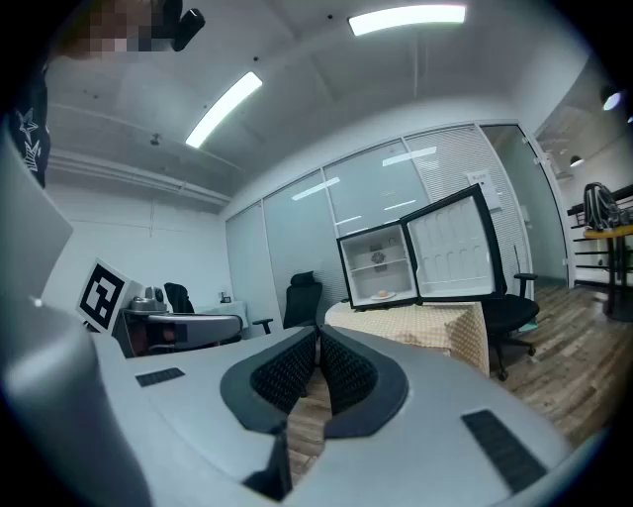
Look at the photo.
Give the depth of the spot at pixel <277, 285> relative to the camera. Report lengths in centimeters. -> 208.2 centimeters.
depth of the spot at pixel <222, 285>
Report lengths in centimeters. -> 253.7 centimeters.
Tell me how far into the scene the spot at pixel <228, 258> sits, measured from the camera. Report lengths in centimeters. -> 267.8 centimeters.
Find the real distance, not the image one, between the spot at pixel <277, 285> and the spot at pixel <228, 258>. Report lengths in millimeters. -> 1339 millimeters.
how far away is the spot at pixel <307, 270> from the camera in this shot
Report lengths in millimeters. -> 1882 millimeters.
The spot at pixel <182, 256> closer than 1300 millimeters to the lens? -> No.
